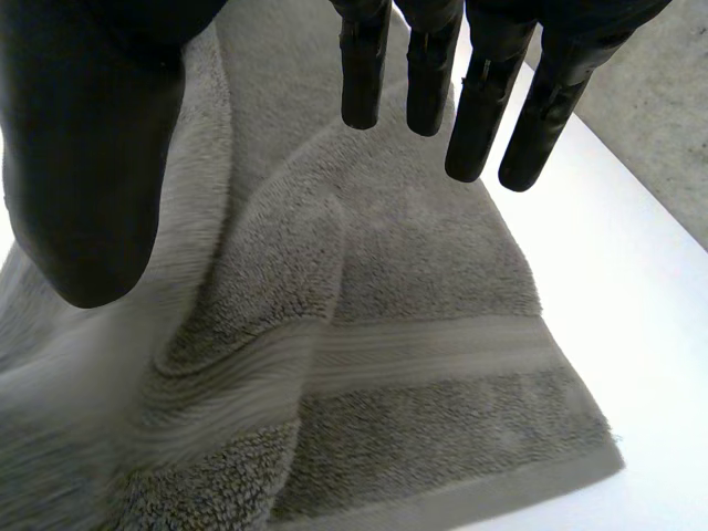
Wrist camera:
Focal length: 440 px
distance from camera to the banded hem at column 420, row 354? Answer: 239 mm
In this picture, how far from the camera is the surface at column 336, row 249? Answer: 255 mm
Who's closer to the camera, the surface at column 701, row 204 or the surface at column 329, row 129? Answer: the surface at column 329, row 129
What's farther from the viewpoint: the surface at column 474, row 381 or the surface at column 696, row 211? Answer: the surface at column 696, row 211
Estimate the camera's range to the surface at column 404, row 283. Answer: 262 mm
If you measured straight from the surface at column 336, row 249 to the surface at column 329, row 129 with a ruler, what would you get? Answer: 114 mm
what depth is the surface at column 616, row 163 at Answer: 571 mm
